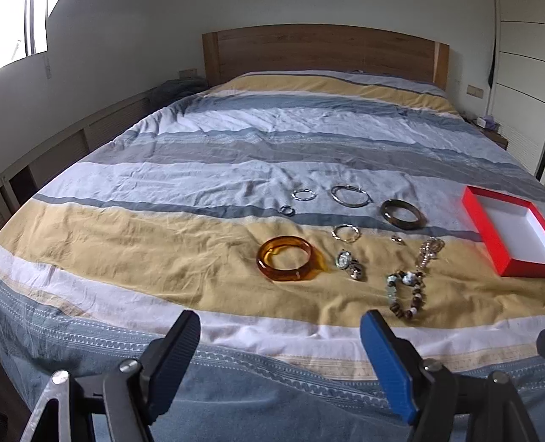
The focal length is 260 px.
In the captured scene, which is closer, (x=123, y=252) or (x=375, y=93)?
(x=123, y=252)

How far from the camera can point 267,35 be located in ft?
5.134

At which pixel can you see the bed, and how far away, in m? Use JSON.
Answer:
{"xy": [208, 145], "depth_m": 0.695}

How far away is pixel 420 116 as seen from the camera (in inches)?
40.87

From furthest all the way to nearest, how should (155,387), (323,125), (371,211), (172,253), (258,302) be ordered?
(323,125) > (371,211) > (172,253) > (258,302) > (155,387)

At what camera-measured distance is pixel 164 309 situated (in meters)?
0.269

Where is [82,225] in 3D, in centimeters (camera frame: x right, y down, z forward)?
(-36.9, 0.0, 40.7)

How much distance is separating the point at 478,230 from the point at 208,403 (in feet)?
1.534

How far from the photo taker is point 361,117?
924 mm

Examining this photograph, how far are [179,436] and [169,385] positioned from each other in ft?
0.386

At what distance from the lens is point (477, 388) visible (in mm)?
50

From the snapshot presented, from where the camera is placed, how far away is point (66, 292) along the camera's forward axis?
0.917ft

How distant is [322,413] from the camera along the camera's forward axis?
153mm

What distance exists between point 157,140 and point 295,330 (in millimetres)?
775

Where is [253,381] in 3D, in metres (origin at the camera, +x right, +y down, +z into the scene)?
(-0.016, 0.126, 0.176)

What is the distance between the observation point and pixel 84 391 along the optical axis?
5.2 centimetres

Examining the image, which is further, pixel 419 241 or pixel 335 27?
pixel 335 27

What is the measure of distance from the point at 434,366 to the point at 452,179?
0.584 meters
